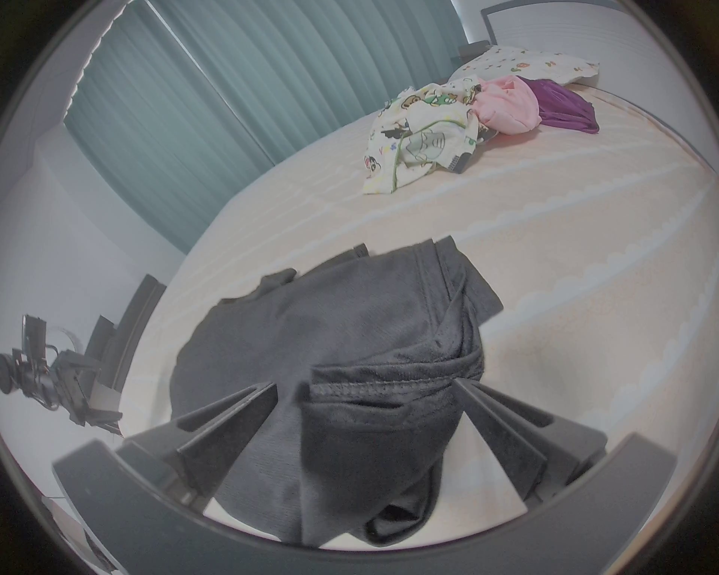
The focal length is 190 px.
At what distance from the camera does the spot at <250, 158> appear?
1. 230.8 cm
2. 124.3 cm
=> 2.
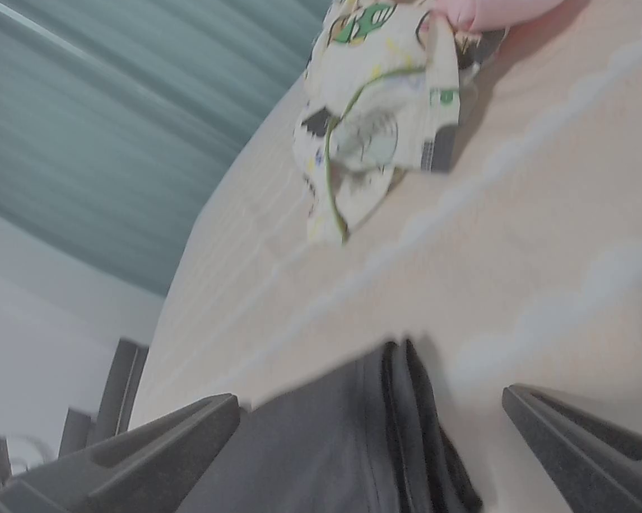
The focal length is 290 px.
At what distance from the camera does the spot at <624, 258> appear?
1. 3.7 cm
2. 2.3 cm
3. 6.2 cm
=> 3.
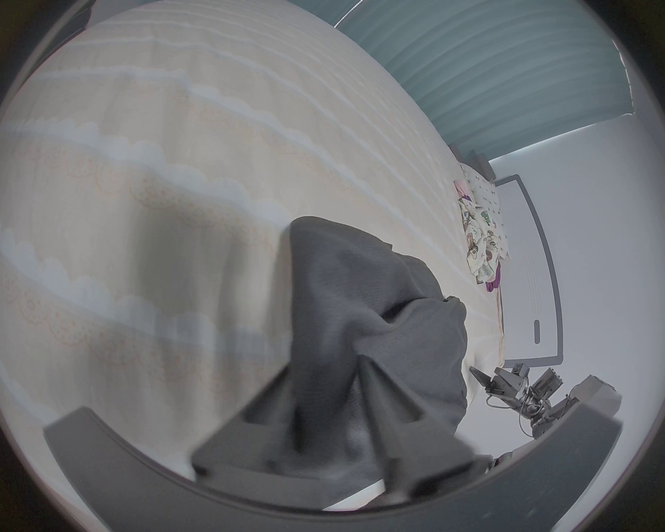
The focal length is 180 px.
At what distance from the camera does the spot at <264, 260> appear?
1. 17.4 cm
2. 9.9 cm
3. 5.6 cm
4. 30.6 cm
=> 2.
